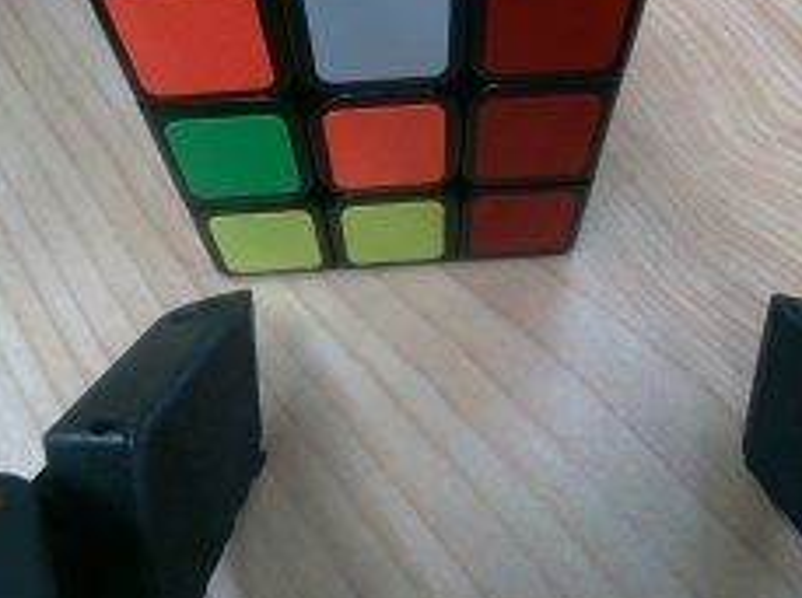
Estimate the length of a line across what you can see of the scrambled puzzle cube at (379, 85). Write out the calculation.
Real size ≈ 5.3 cm
Edge pixels: (131, 85), (618, 85)
Size in pixels = 618 - 131 = 487 px
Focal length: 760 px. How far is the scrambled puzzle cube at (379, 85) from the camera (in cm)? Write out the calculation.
Distance from the camera = focal length * real size / size in pixels = 760 * 5.3 / 487 = 8.3 cm
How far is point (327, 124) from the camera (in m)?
0.090
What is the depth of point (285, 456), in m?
0.104
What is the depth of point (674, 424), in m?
0.106
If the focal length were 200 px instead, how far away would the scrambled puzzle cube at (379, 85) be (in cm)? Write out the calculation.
Distance from the camera = focal length * real size / size in pixels = 200 * 5.3 / 487 = 2.2 cm
